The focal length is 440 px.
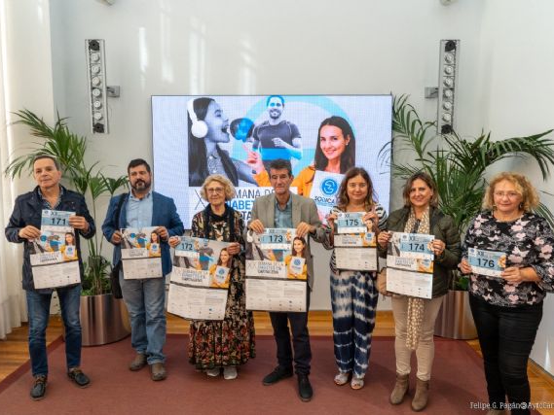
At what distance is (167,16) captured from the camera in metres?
4.47

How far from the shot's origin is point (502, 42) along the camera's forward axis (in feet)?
13.6

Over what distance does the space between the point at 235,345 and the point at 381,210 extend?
1399 mm

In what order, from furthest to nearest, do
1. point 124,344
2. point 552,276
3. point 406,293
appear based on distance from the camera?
point 124,344 > point 406,293 > point 552,276

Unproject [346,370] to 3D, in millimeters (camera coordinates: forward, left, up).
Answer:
(3100, -489, -1158)

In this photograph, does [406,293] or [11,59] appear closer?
[406,293]

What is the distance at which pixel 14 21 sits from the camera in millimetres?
4091

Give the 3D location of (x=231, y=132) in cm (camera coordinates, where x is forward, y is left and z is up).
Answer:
(456, 48, 78)

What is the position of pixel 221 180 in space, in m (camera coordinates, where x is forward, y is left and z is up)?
(2.91, 0.37, 0.18)

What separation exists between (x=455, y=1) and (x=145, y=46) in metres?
3.21

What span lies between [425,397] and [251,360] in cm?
136

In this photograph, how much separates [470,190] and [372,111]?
1312 millimetres

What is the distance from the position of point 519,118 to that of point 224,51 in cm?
287

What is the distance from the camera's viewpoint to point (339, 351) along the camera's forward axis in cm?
306

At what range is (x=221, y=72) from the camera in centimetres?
454

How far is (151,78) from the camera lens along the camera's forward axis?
454 cm

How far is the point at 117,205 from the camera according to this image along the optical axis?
3156 millimetres

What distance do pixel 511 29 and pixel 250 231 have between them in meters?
3.15

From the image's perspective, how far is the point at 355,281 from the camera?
2899 millimetres

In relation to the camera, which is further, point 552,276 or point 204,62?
point 204,62

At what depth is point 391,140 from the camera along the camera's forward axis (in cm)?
457

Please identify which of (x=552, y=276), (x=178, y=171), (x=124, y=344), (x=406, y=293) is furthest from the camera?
(x=178, y=171)

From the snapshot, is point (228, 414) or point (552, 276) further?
point (228, 414)
